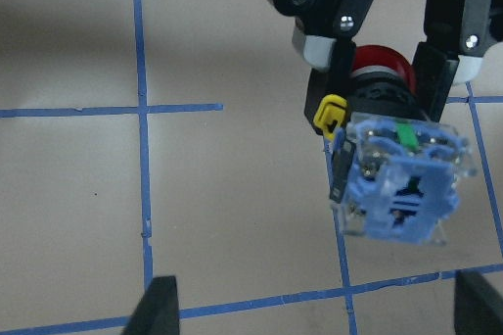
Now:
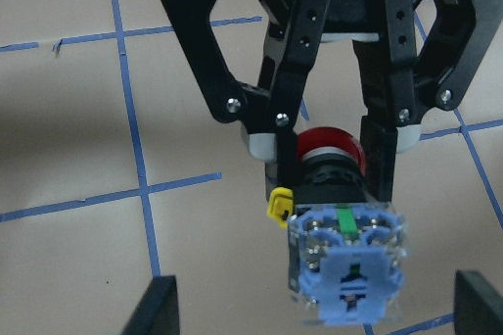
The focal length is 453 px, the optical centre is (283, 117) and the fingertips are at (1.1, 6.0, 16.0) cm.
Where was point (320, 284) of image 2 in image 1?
[373, 193]
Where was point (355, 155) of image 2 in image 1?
[407, 80]
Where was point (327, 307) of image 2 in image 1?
[373, 219]
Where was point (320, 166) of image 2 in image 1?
[374, 82]
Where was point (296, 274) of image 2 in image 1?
[341, 183]
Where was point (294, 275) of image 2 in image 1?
[338, 185]
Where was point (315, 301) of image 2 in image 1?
[361, 211]
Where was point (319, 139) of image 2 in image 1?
[373, 57]
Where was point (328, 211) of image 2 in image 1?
[386, 123]
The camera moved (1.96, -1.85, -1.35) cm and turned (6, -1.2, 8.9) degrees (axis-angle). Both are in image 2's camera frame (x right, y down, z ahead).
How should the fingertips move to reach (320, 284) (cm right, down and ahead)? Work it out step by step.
Same point in image 1: (373, 193)
Lens distortion: small
Without the rotation = (373, 193) rotated by (-6, 1.2, -8.9) degrees = (400, 227)
Shift in x = 400 - 320 = 80 px
Pixels from centre = 400 - 283 = 117 px
Depth = (focal length * move right - pixels from centre * move ahead) / shift = (453 * 1.96 - 117 * (-1.35)) / 80 = (887.88 - (-157.95)) / 80 = 1045.83 / 80 = 13.1 cm
Right of the camera = (x - centre x) * depth / focal length = (320 - 283) * 13.1 / 453 = 1.1 cm
Down from the camera = (y - centre y) * depth / focal length = (284 - 117) * 13.1 / 453 = 4.8 cm
From the fingertips = (right, down, depth) - fingertips = (1.1, 4.8, 13.1) - (1.1, 6.0, 16.0) = (0.0, -1.2, -2.9) cm
Between the fingers? maybe
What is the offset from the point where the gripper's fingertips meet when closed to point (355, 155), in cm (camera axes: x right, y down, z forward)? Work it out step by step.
Same point in image 1: (407, 80)
Lens distortion: small
Without the rotation = (407, 80) rotated by (-6, 1.2, -8.9) degrees = (413, 108)
Shift in x = 413 - 355 = 58 px
Pixels from centre = 413 - 283 = 130 px
Depth = (focal length * move right - pixels from centre * move ahead) / shift = (453 * 1.96 - 130 * (-1.35)) / 58 = (887.88 - (-175.5)) / 58 = 1063.38 / 58 = 18.3 cm
Right of the camera = (x - centre x) * depth / focal length = (355 - 283) * 18.3 / 453 = 2.9 cm
Down from the camera = (y - centre y) * depth / focal length = (155 - 117) * 18.3 / 453 = 1.5 cm
From the fingertips = (right, down, depth) - fingertips = (2.9, 1.5, 18.3) - (1.1, 6.0, 16.0) = (1.8, -4.5, 2.3) cm
Between the fingers? no
